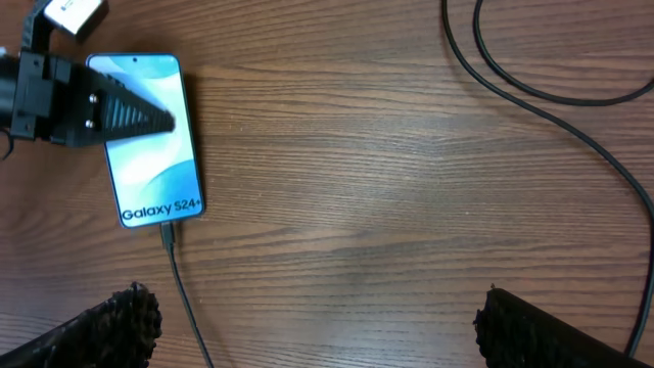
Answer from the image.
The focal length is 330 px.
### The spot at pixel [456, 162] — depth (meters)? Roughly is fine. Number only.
0.30

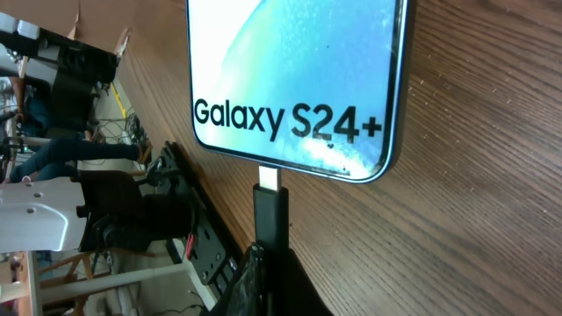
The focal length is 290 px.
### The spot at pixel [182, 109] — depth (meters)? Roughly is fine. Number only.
0.51

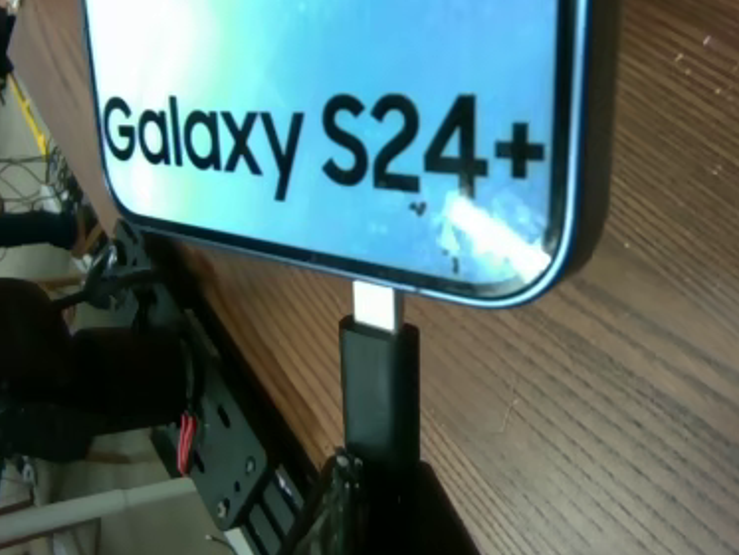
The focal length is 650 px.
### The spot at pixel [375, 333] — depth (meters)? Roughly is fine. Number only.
0.09

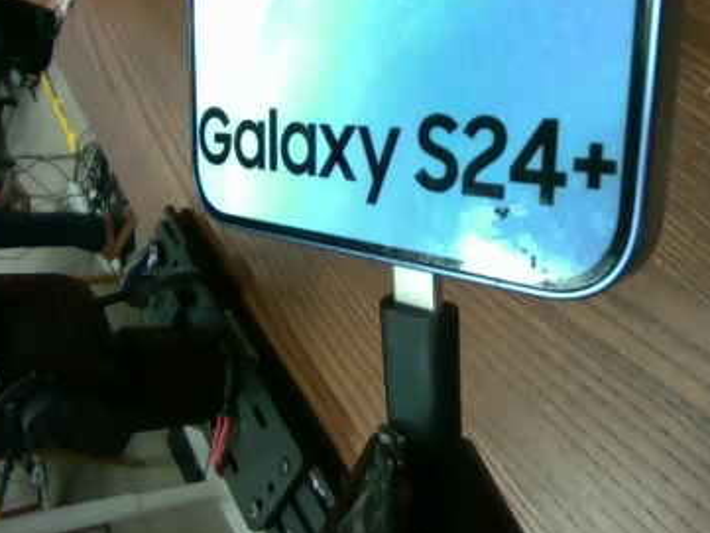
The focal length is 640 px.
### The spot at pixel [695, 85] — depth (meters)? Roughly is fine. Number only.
0.25

